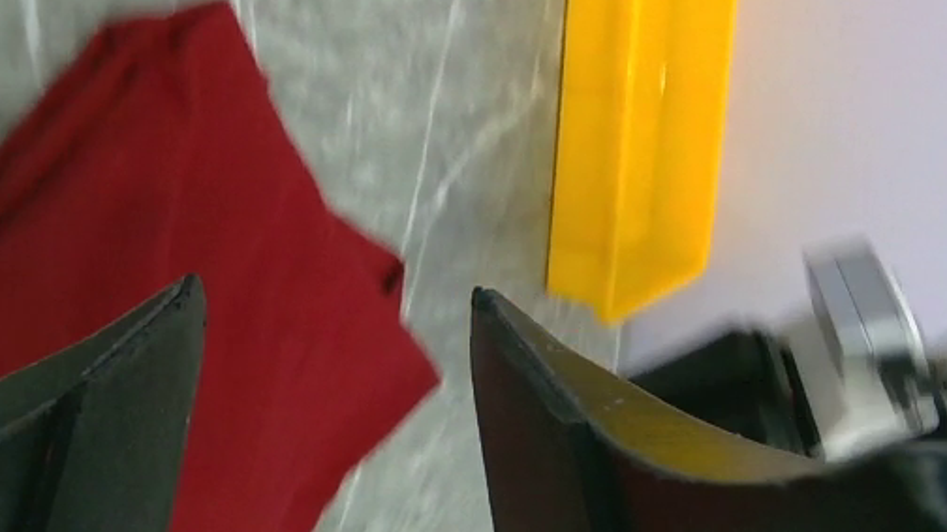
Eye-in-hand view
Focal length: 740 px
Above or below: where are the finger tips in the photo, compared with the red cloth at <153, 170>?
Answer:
Below
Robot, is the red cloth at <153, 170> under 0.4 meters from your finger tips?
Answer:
Yes
